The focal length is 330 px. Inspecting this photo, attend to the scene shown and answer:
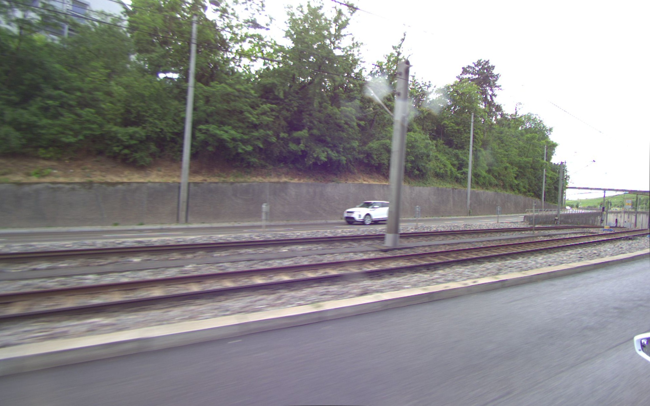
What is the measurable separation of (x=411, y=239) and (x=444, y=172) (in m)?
28.3

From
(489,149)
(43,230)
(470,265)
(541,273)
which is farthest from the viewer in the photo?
(489,149)

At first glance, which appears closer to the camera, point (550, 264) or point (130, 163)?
point (550, 264)

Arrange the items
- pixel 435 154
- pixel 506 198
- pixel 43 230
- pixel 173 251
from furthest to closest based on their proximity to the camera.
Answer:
pixel 506 198
pixel 435 154
pixel 43 230
pixel 173 251

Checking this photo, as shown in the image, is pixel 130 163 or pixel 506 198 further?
pixel 506 198

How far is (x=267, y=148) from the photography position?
80.8 ft

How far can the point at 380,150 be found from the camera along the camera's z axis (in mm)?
30767

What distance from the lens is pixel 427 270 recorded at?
25.9ft

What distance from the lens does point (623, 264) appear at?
9117 mm

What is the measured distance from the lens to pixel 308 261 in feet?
27.8

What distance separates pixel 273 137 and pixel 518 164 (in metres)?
51.3

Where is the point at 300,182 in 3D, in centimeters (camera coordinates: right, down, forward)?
(-196, -163, 2416)

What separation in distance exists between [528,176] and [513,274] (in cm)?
6062

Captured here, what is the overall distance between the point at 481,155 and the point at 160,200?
150ft

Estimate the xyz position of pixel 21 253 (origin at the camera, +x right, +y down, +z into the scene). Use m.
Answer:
(-6.73, 1.01, 7.34)

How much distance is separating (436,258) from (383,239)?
3.20 meters

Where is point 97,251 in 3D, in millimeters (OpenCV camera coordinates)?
(-5579, 1072, 8081)

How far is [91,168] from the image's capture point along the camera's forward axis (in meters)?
18.2

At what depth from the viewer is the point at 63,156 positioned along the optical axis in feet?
59.1

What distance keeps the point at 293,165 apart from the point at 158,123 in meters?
9.91

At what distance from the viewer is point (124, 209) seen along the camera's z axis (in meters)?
17.5

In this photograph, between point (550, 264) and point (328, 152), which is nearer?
point (550, 264)

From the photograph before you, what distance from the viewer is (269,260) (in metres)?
8.77
